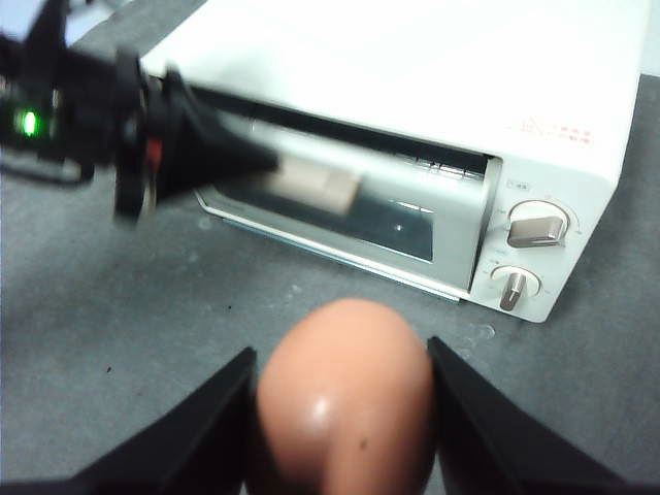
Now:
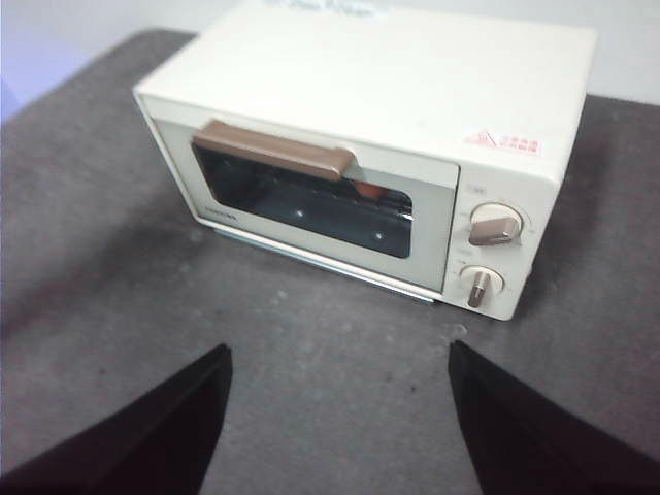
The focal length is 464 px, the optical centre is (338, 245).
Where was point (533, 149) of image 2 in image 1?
[585, 139]
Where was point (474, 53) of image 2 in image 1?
[515, 29]
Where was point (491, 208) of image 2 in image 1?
[534, 206]
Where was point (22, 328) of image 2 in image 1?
[24, 320]
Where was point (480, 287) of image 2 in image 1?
[515, 290]
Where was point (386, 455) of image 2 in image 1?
hidden
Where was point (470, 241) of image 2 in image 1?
[509, 243]
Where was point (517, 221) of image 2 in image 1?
[563, 221]
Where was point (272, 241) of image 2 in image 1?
[286, 232]
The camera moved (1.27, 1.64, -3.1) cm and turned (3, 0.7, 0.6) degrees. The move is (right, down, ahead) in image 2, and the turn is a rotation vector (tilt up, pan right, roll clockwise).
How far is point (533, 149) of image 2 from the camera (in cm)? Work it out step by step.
Match in image 1: (585, 139)
Lens distortion: small
Corrected for the turn = (585, 139) rotated by (-3, -0.7, -0.6) degrees = (574, 162)
Disparity in x = 574 − 533 = 41 px
Pixels from centre = 574 − 338 = 236 px
Depth = (focal length × move right − pixels from centre × move ahead) / disparity = (464 × 1.27 − 236 × (-3.1)) / 41 = (589.28 − (-731.6)) / 41 = 1320.88 / 41 = 32.2 cm
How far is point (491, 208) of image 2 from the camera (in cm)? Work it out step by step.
Match in image 1: (534, 206)
Lens distortion: small
Corrected for the turn = (534, 206) rotated by (-3, -0.7, -0.6) degrees = (526, 229)
Disparity in x = 526 − 491 = 35 px
Pixels from centre = 526 − 338 = 188 px
Depth = (focal length × move right − pixels from centre × move ahead) / disparity = (464 × 1.27 − 188 × (-3.1)) / 35 = (589.28 − (-582.8)) / 35 = 1172.08 / 35 = 33.5 cm
